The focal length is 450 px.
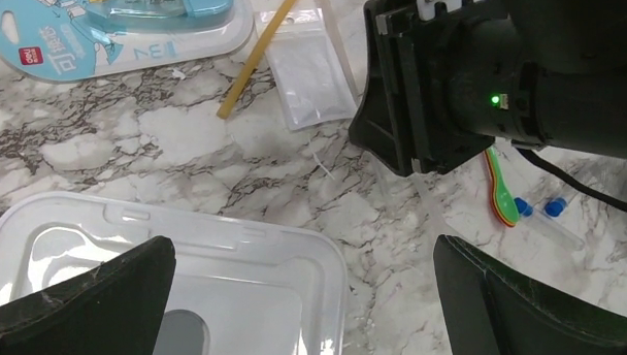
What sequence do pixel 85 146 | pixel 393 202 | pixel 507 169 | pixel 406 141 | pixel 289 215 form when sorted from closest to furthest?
pixel 406 141 < pixel 85 146 < pixel 289 215 < pixel 393 202 < pixel 507 169

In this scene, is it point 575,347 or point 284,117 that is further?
point 284,117

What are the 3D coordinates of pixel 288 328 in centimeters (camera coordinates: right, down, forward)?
(-1.6, 9.9, 28.9)

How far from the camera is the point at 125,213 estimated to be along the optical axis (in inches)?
10.74

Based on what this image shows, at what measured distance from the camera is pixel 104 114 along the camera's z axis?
0.294m

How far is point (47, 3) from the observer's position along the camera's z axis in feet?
0.970

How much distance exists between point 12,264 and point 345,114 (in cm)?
23.9

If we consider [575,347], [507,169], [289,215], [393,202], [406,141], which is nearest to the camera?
[575,347]

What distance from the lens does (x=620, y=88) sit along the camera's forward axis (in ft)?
0.498

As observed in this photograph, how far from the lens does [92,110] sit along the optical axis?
11.49 inches

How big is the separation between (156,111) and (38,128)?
7.0 centimetres

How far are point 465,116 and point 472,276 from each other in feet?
0.402

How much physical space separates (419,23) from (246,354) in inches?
8.46

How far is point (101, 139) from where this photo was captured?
290 millimetres

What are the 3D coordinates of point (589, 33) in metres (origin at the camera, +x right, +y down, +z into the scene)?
(0.082, -0.043, 0.130)

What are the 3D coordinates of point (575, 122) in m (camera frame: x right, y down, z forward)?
(0.102, -0.021, 0.169)

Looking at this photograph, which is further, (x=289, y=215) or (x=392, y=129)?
(x=289, y=215)

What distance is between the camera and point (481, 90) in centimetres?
20.1

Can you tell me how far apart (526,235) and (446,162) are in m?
0.194

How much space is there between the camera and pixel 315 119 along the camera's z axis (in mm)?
342

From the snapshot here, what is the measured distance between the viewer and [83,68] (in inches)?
11.54

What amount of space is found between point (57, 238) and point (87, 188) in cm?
3.7

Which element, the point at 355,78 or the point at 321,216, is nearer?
the point at 321,216
